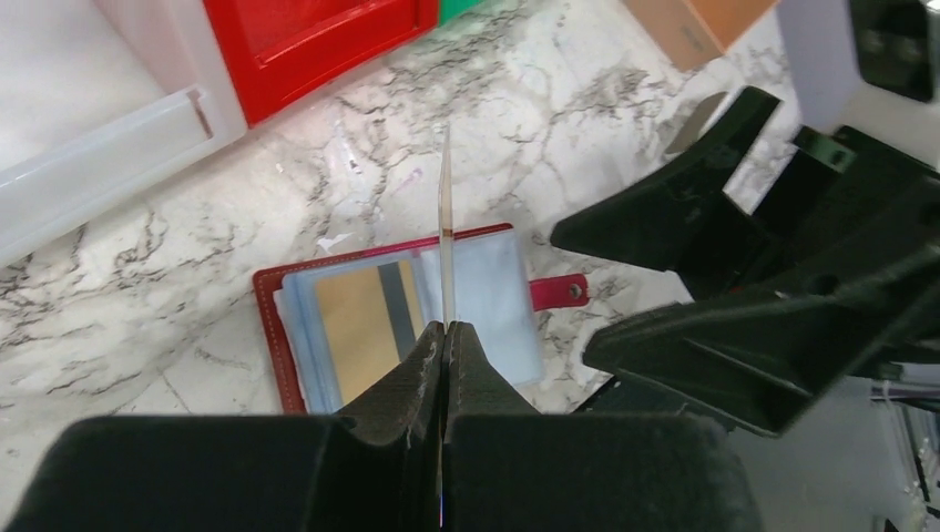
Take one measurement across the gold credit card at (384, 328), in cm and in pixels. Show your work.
True size ≈ 5.2 cm
Endpoints: (329, 342), (421, 319)
Size in the image = √((421 - 329)² + (342 - 319)²) = 95 px
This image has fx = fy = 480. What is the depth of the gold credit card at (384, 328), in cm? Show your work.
Distance = focal length · true size / size in the image = 480 · 5.2 / 95 = 26.3 cm
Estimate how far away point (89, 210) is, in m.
0.172
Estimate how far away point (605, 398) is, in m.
0.366
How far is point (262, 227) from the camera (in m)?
0.233
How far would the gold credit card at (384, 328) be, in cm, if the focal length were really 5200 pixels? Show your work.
Distance = focal length · true size / size in the image = 5200 · 5.2 / 95 = 284.6 cm
